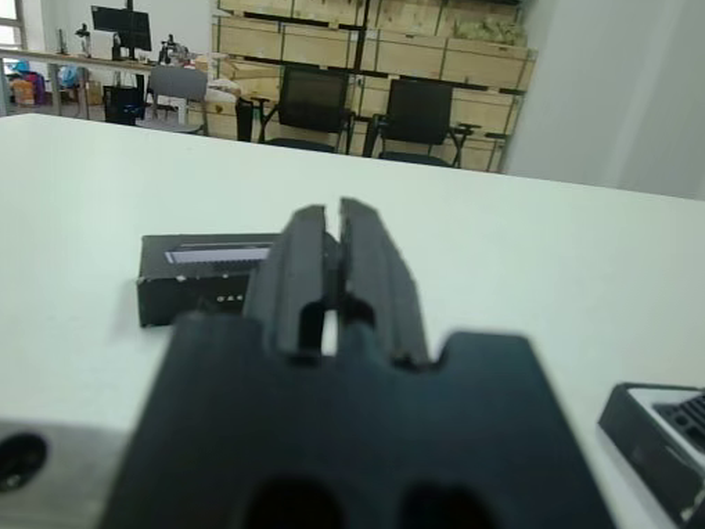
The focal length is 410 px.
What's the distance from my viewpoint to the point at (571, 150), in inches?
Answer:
92.1
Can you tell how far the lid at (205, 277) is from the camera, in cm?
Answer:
18.4
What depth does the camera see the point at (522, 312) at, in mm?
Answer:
255
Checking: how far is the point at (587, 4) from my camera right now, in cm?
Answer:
210.1
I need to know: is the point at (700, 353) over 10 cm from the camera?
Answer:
yes
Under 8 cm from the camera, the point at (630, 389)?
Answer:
no
